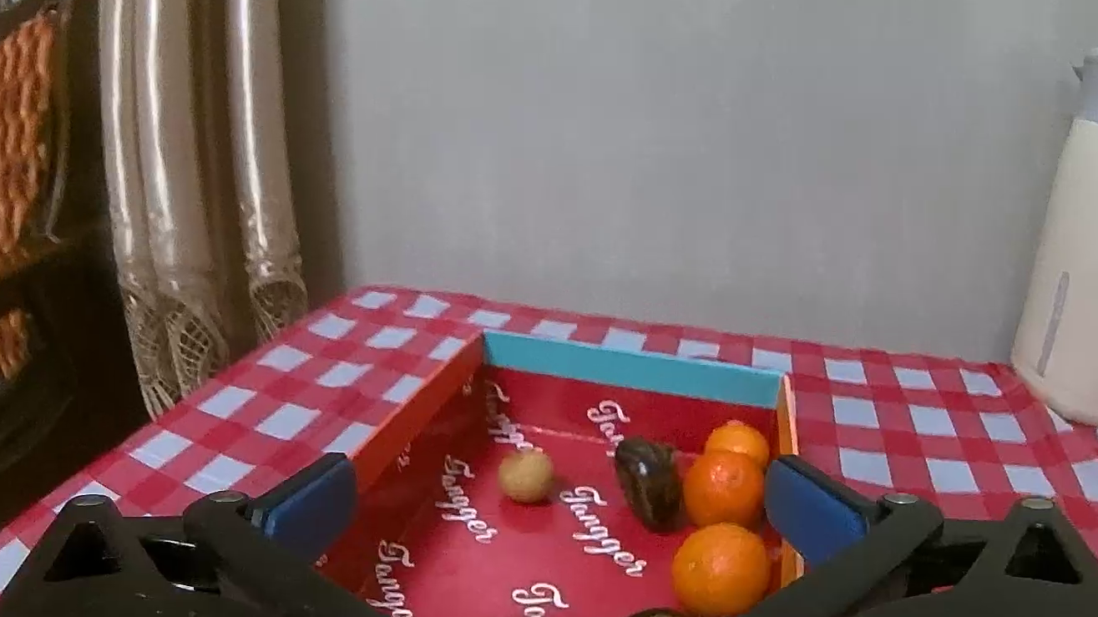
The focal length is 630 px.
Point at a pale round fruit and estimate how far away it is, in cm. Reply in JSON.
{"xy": [523, 472], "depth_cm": 28.2}
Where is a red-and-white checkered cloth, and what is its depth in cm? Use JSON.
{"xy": [960, 434], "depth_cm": 33.9}
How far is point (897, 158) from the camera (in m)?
0.439
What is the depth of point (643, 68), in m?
0.479
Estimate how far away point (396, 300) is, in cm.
52.8
